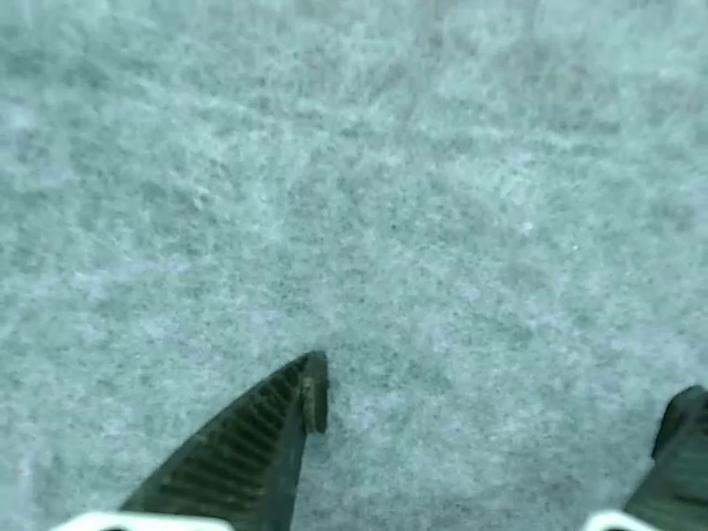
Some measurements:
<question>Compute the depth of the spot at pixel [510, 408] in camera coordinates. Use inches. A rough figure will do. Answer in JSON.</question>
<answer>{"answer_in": 5}</answer>
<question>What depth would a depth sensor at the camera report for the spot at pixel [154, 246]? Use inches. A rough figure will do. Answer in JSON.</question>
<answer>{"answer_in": 5}</answer>
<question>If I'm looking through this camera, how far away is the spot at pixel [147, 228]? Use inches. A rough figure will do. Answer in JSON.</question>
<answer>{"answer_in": 5}</answer>
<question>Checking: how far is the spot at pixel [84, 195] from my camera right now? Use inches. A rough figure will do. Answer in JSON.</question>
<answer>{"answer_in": 4}</answer>
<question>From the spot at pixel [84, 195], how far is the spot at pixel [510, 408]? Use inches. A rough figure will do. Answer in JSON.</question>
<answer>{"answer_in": 4}</answer>
